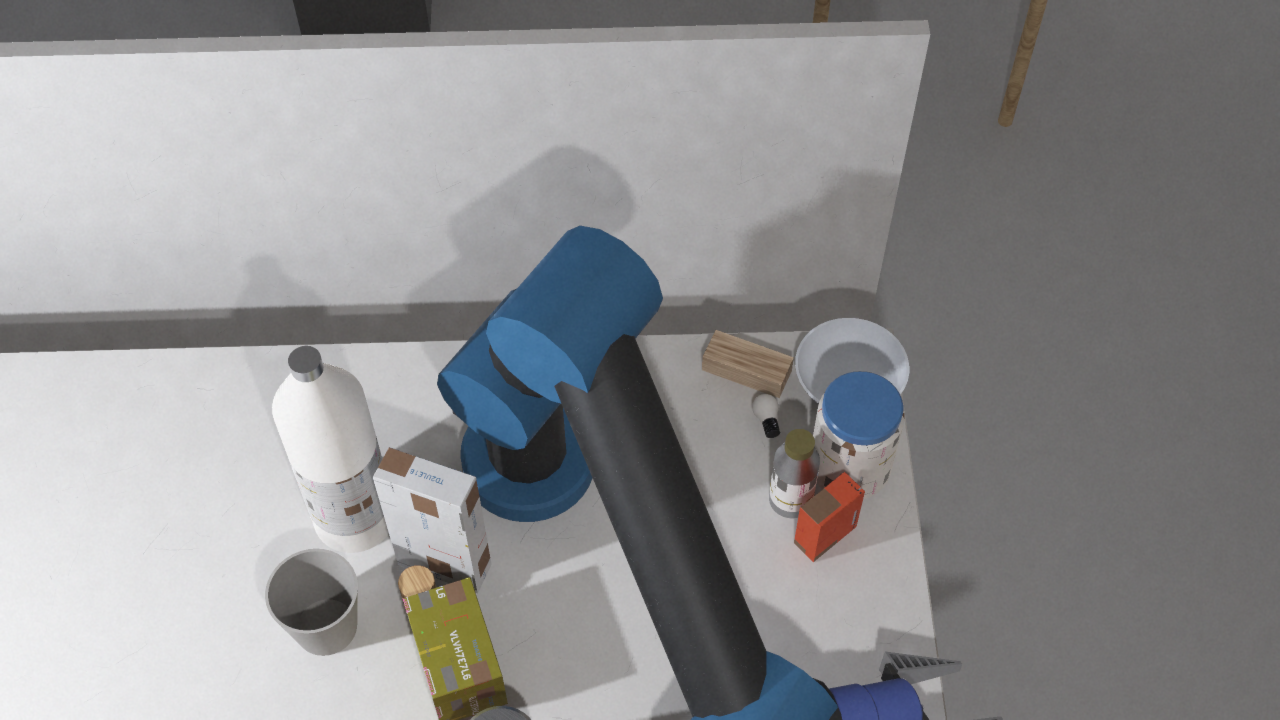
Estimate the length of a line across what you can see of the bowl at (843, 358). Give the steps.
Physical size ~ 12.4 cm
Endpoints: (795, 365), (904, 351)
Apparent size = sqrt((904 - 795)**2 + (365 - 351)**2) = 110 px
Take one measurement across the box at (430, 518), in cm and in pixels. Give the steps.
Physical size ~ 11.4 cm
Endpoints: (380, 501), (486, 538)
Apparent size = sqrt((486 - 380)**2 + (538 - 501)**2) = 112 px
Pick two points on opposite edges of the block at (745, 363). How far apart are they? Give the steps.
Physical size ~ 9.6 cm
Endpoints: (706, 349), (787, 378)
Apparent size = sqrt((787 - 706)**2 + (378 - 349)**2) = 86 px
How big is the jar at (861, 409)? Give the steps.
Physical size ~ 10.6 cm
Endpoints: (846, 472), (871, 373)
Apparent size = sqrt((871 - 846)**2 + (472 - 373)**2) = 102 px
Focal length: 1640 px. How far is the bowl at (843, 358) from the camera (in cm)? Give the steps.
Depth = focal length * physical size / apparent size = 1640 * 12.4 / 110 = 184.9 cm
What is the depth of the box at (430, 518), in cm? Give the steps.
Depth = focal length * physical size / apparent size = 1640 * 11.4 / 112 = 166.9 cm
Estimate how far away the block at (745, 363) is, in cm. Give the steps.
Depth = focal length * physical size / apparent size = 1640 * 9.6 / 86 = 183.1 cm
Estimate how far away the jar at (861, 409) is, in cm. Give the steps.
Depth = focal length * physical size / apparent size = 1640 * 10.6 / 102 = 170.4 cm
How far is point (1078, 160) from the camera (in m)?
3.105
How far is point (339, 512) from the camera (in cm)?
165.5
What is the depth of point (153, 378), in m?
1.851
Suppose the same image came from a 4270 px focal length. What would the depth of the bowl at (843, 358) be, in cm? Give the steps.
Depth = focal length * physical size / apparent size = 4270 * 12.4 / 110 = 481.3 cm
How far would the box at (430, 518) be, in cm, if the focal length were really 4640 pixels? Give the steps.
Depth = focal length * physical size / apparent size = 4640 * 11.4 / 112 = 472.3 cm
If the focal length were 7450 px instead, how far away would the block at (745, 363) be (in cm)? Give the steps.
Depth = focal length * physical size / apparent size = 7450 * 9.6 / 86 = 831.6 cm
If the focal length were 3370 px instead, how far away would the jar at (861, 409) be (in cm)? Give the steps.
Depth = focal length * physical size / apparent size = 3370 * 10.6 / 102 = 350.2 cm
